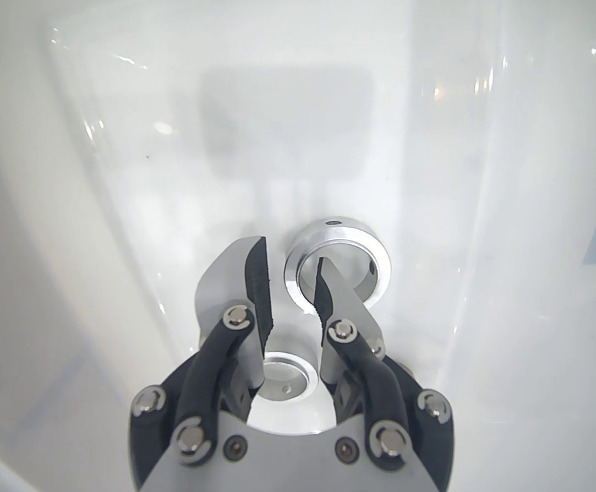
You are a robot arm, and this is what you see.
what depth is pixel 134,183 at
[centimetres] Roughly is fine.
I'd estimate 12 centimetres.
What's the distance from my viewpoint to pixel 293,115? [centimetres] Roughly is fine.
Close to 11 centimetres.
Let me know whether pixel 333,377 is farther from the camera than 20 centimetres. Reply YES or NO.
NO.
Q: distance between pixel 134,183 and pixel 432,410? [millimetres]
~145 millimetres
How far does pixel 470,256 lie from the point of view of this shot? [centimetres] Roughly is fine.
About 13 centimetres.
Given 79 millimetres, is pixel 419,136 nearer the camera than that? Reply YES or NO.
NO.
